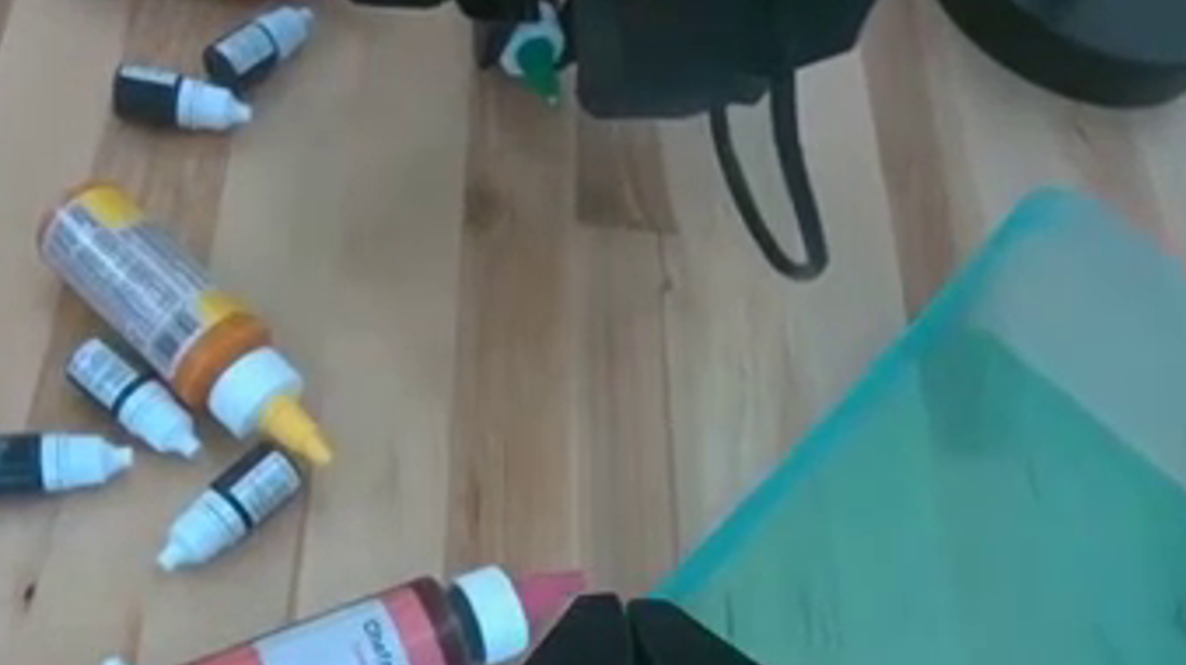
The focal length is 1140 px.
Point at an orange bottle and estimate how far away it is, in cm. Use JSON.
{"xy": [197, 334], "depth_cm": 34.5}
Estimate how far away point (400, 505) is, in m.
0.37
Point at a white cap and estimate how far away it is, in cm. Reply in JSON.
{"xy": [491, 596], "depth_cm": 32.6}
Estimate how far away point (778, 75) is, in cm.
31.4
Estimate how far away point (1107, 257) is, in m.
0.40
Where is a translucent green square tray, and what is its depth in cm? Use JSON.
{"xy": [1082, 442], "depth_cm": 42.8}
